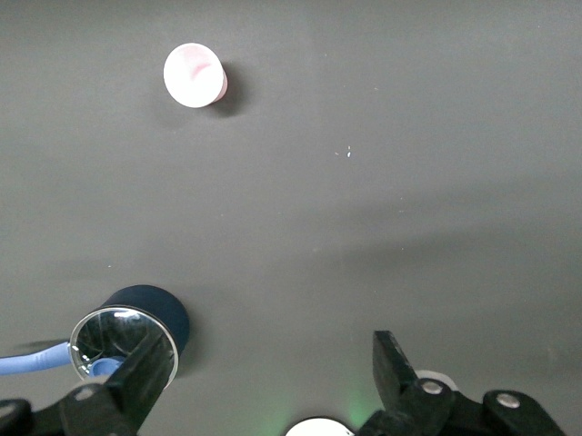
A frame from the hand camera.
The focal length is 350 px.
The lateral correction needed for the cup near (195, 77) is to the left.
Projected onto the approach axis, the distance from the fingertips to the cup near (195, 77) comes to 32.5 centimetres.
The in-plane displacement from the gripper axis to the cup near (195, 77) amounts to 12.2 centimetres to the left and 22.7 centimetres up.
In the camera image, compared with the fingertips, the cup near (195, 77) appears higher.
